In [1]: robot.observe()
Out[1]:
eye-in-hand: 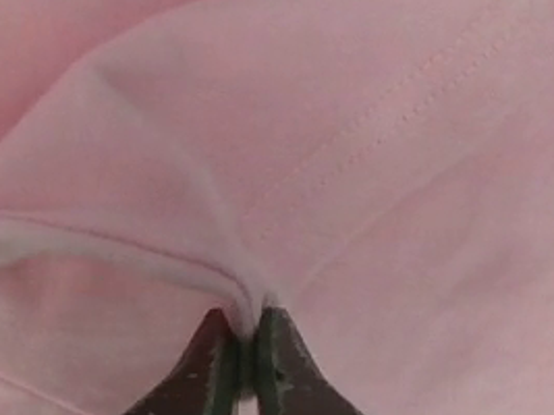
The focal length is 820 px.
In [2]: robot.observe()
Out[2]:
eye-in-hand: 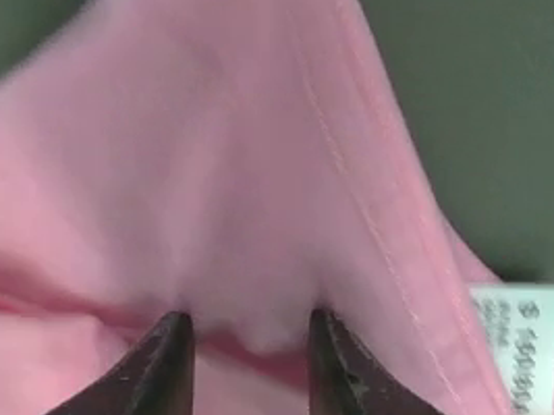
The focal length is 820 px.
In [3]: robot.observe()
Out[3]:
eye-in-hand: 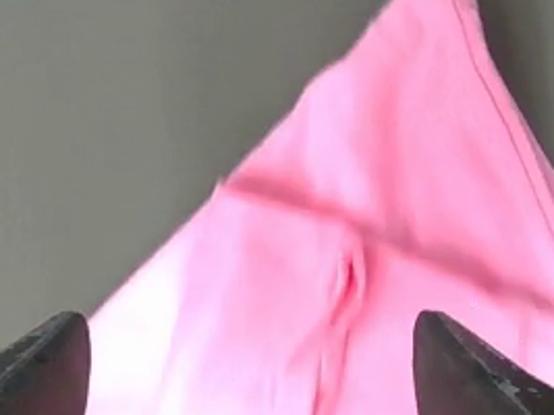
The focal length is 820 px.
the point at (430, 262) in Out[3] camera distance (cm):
24.2
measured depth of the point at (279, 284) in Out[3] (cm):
25.8
